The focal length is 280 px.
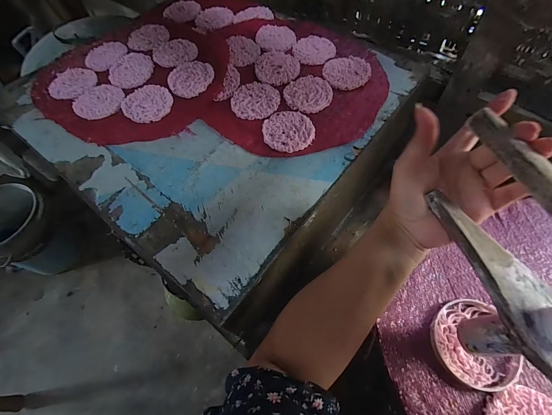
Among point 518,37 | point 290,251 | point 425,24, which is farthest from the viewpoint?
point 425,24

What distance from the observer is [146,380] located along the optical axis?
3.798 feet

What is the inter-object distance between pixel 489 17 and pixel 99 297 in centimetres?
154.5

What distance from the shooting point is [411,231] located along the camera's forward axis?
263 millimetres

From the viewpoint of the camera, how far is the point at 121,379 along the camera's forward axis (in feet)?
3.774

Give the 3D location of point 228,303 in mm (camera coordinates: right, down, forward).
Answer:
(-52, 105, 312)

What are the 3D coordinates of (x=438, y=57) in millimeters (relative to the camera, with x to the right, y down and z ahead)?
(369, -339, 645)

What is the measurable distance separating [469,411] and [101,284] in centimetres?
140.1

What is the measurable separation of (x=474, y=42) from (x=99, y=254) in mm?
1461

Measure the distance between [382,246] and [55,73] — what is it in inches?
24.64

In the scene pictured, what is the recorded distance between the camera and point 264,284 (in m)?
0.354

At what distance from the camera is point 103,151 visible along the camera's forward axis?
428 millimetres

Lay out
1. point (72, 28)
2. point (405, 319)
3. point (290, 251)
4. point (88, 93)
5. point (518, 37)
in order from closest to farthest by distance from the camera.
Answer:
point (405, 319) < point (290, 251) < point (88, 93) < point (518, 37) < point (72, 28)

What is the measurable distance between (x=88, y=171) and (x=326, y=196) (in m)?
0.339

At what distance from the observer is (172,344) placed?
118.3 centimetres

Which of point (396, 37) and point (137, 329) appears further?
point (137, 329)

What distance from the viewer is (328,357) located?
256 mm

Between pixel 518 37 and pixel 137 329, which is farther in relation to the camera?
pixel 137 329

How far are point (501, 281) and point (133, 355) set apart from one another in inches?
53.74

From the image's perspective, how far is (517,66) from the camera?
570 mm

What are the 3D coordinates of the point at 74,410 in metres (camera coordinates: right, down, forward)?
(-0.759, 0.764, 1.070)

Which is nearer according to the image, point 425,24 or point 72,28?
point 425,24

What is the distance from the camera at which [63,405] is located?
1082 mm
